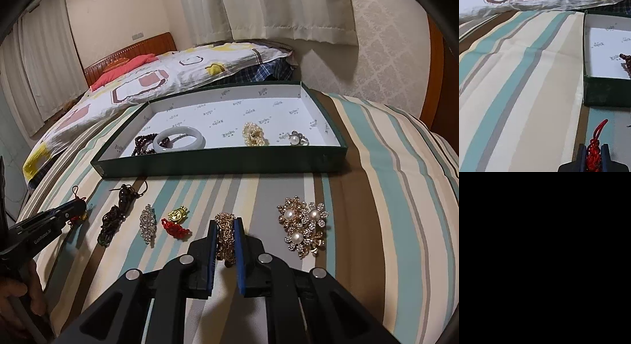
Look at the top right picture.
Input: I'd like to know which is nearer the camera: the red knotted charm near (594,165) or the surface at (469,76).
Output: The red knotted charm near (594,165)
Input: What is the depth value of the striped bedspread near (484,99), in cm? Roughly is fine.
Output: Around 19 cm
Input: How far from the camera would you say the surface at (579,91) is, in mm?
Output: Around 185 mm
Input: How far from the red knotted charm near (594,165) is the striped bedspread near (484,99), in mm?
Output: Around 137 mm
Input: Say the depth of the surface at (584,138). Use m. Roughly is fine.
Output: Around 0.14 m
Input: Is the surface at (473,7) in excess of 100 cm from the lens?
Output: No
